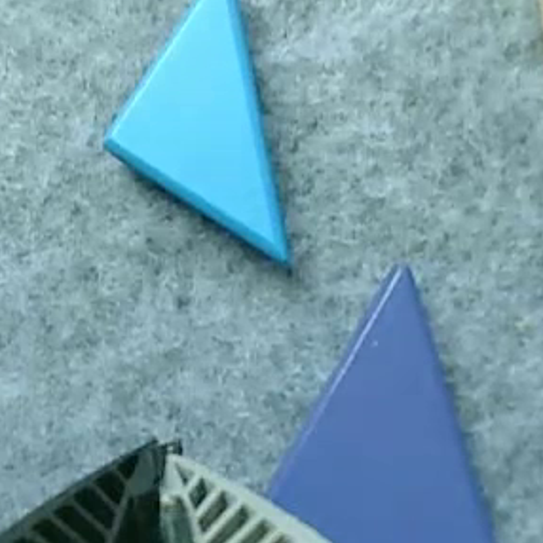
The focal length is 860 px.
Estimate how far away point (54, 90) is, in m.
0.143
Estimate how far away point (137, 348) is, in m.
0.138
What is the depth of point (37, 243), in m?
0.142
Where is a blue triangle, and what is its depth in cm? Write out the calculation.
Position in the image: (187, 130)
Endpoints: (104, 142), (258, 111)
Apparent size = √((258 - 104)² + (142 - 111)²) = 157 px
Physical size ≈ 2.4 cm
Distance = focal length · physical size / apparent size = 860 · 2.4 / 157 = 13.1 cm
